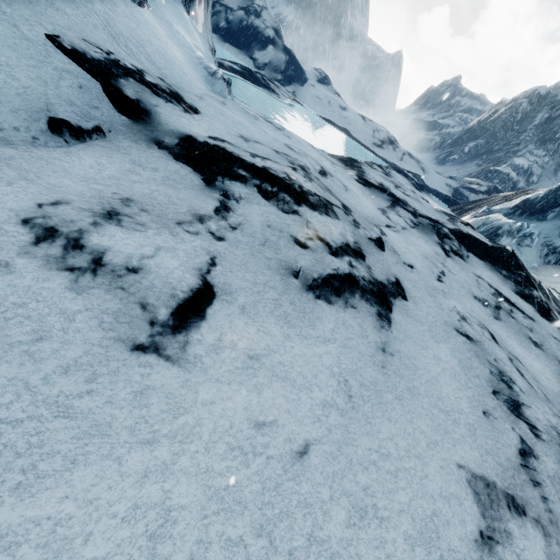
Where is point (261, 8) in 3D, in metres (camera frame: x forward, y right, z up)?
(35.34, -2.37, 34.29)

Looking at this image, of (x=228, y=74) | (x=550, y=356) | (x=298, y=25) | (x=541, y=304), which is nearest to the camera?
(x=550, y=356)

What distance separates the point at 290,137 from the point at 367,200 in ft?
12.4

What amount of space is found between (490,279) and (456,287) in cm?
294

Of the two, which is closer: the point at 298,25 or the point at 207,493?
the point at 207,493

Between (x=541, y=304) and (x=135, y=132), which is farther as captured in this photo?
(x=541, y=304)

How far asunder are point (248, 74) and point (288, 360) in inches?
1003

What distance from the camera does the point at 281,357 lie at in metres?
2.65

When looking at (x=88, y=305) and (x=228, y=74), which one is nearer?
(x=88, y=305)

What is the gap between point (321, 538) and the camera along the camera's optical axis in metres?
1.78

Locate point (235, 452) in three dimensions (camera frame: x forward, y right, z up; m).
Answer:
(1.87, -0.30, -1.15)

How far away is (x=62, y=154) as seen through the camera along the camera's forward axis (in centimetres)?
315

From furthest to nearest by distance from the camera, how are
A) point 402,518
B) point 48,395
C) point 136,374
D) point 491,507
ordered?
1. point 491,507
2. point 402,518
3. point 136,374
4. point 48,395

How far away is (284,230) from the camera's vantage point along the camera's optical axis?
416 cm

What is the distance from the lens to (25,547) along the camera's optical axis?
1197 millimetres

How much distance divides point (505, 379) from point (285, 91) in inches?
1311

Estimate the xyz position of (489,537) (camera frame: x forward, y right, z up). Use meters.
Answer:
(2.37, 1.77, -2.18)

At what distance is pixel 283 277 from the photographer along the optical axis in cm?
348

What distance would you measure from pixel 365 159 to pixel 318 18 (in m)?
67.8

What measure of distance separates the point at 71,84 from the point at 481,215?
2469 cm

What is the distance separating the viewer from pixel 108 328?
6.49 ft

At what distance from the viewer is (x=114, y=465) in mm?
1520

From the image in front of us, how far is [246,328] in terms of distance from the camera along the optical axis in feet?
8.68
